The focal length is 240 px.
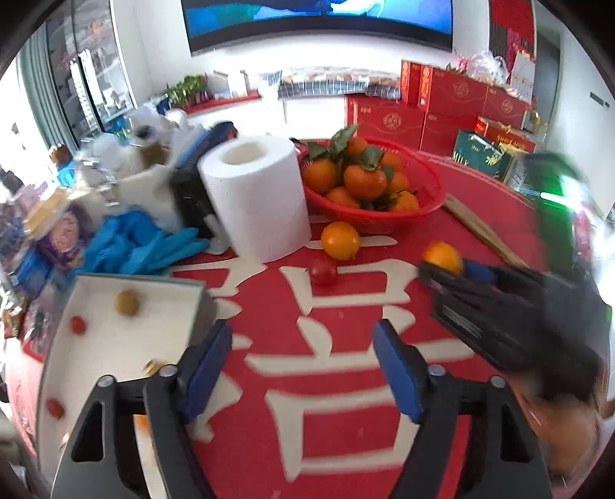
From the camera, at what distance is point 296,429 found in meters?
0.135

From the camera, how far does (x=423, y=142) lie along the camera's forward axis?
1.116 meters

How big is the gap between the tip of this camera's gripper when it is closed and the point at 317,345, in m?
0.054

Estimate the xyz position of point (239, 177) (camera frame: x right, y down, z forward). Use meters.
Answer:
(-0.044, -0.059, 0.153)

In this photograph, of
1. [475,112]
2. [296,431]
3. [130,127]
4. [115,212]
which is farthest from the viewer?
[475,112]

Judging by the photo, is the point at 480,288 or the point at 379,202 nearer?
the point at 480,288

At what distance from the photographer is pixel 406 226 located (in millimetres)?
227

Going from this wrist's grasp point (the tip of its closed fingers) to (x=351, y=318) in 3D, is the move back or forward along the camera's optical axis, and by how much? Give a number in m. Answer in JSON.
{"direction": "forward", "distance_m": 0.055}

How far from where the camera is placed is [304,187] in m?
0.213

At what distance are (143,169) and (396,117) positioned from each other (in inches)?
51.19

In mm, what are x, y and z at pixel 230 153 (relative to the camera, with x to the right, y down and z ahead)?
(-62, -93, 181)

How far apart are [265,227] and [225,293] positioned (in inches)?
2.81

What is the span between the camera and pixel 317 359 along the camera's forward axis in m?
0.167

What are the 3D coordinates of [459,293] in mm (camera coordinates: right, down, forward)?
(98, 19, 122)

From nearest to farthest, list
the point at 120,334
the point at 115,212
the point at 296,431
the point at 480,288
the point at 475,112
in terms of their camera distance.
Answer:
the point at 480,288 < the point at 296,431 < the point at 120,334 < the point at 115,212 < the point at 475,112

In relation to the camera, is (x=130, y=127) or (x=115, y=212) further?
(x=115, y=212)

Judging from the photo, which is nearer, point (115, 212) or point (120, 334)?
point (120, 334)

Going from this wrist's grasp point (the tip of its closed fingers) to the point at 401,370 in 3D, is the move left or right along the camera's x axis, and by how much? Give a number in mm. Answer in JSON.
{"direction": "right", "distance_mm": 38}

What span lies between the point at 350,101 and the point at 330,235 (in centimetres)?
128.6

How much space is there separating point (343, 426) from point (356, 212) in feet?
0.539

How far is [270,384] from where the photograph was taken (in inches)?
6.18

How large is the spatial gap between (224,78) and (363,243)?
5.595ft

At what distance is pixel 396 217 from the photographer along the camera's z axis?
18.3 cm

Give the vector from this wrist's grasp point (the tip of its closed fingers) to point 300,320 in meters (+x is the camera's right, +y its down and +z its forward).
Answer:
(-0.001, 0.012, 0.057)

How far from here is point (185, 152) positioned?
221 mm

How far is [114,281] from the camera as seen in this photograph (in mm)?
188

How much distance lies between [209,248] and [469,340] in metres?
0.243
